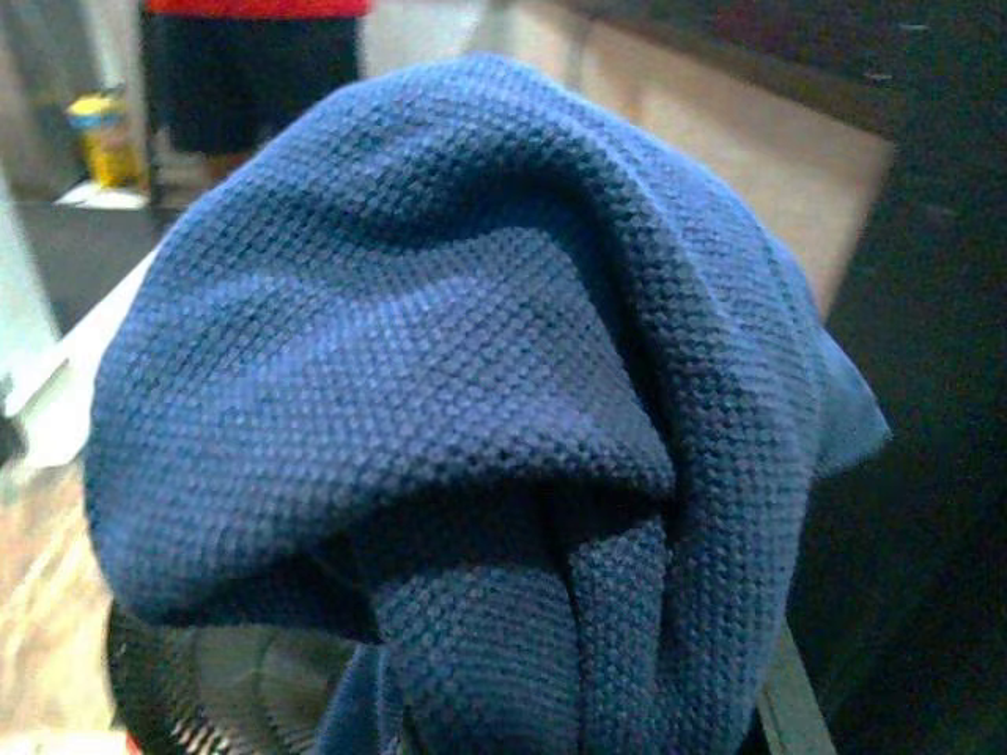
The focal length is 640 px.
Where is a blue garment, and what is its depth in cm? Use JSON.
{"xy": [471, 395], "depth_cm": 5.6}
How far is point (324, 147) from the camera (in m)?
0.062
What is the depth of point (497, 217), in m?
0.062
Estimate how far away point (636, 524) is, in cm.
6.1
